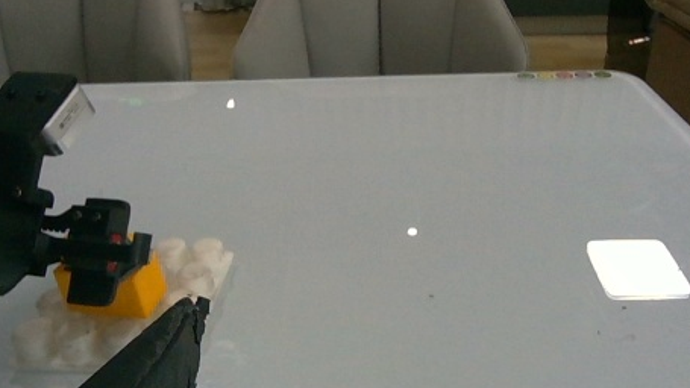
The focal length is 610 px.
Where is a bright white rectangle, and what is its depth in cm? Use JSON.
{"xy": [634, 267], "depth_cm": 51.4}
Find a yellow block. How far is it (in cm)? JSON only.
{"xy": [141, 290], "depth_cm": 42.4}
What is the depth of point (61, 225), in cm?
35.3
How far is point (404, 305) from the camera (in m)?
0.481
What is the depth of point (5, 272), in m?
0.304
